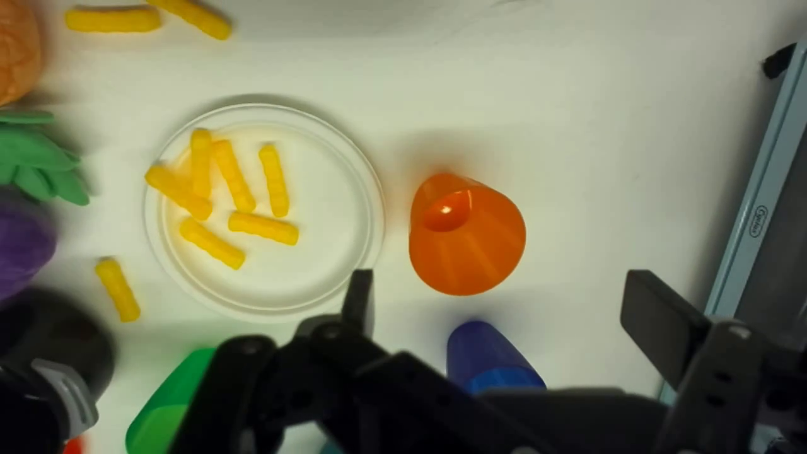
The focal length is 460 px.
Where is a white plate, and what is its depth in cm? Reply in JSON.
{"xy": [328, 239], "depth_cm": 37.6}
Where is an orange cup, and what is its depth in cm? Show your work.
Pixel: (480, 253)
Edge pixels: (410, 219), (520, 259)
Size in the image = √((520 - 410)² + (259 - 219)²) = 117 px
Physical size ≈ 7.9 cm
Depth = focal length × physical size / size in the image = 460 × 7.9 / 117 = 31.1 cm
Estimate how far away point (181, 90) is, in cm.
32.0
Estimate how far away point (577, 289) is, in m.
0.429
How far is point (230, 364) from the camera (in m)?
0.102
